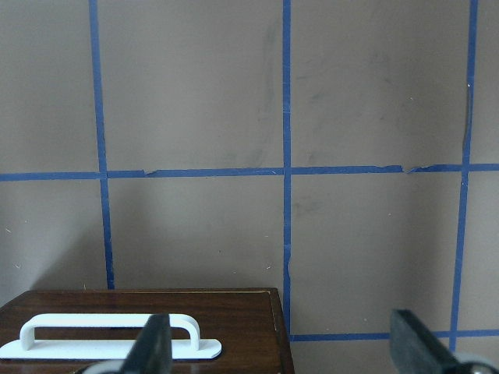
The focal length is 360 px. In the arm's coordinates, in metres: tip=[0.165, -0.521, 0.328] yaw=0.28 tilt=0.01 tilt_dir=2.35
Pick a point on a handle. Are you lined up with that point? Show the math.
Handle: at (51, 319)
Where the gripper would land: (261, 209)
Error right in the picture ~ -0.206 m
Error up in the picture ~ -0.081 m
Picture right, in the arm's axes = (cos(yaw), sin(yaw)) = (cos(0.28), sin(0.28)) = (0.961, 0.276)
Picture up, in the arm's axes = (-sin(yaw), cos(yaw)) = (-0.276, 0.961)
Move = error right * picture right + error up * picture up = -0.206 * (0.961, 0.276) + (-0.081) * (-0.276, 0.961) = (-0.176, -0.135) m
New position = tip + move = (0.165, -0.521) + (-0.176, -0.135) = (-0.011, -0.656) m
Distance to move = sqrt((-0.176)**2 + (-0.135)**2) = 0.222 m
Lined up (within 0.02 m)? 0.222 >= 0.02, so no
